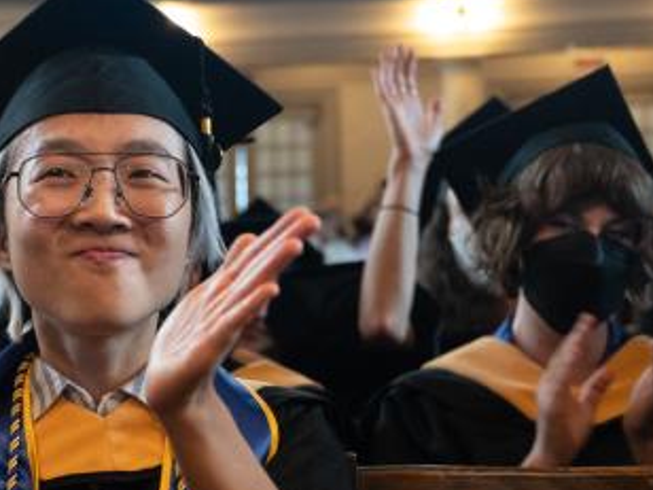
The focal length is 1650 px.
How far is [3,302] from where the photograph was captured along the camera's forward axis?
4940 mm

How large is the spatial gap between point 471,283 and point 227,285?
2.76 metres

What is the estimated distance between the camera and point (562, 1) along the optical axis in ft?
59.8

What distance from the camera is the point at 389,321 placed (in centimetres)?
465

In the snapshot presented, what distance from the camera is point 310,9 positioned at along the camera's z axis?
17948 mm

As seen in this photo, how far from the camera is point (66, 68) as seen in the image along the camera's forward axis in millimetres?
2394

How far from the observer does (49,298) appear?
2188 millimetres

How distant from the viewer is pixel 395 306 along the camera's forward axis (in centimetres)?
467

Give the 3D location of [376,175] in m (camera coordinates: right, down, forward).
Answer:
(0.59, -0.86, 21.09)

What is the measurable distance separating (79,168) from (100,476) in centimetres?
42

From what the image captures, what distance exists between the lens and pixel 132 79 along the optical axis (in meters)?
2.38

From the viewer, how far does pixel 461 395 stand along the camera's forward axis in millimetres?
3709

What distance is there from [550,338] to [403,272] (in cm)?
97

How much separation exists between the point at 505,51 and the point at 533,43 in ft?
0.96

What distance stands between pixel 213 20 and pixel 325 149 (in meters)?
3.52

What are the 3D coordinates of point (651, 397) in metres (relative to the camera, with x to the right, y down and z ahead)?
(0.62, 0.30, 3.33)

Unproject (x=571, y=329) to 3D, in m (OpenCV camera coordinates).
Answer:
(0.51, 0.18, 3.61)
